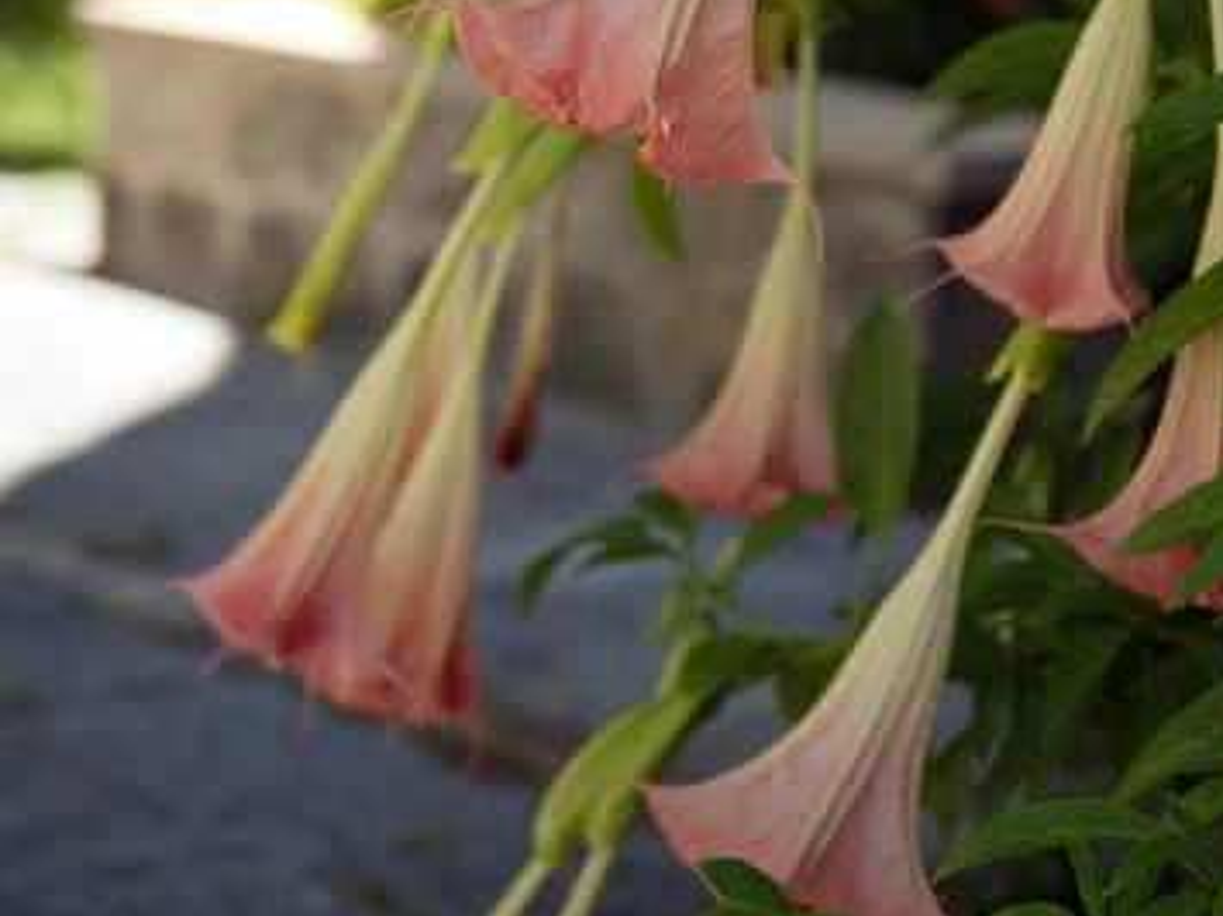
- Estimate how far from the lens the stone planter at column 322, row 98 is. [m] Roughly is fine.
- 4.55 meters.
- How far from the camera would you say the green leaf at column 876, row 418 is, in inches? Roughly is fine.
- 66 inches.
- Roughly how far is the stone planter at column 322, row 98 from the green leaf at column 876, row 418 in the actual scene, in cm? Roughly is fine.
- 292 centimeters.
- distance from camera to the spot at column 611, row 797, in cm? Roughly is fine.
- 159 centimeters.
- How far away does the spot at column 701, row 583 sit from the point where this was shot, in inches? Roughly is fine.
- 70 inches.
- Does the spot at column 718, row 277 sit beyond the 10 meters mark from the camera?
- Nope.
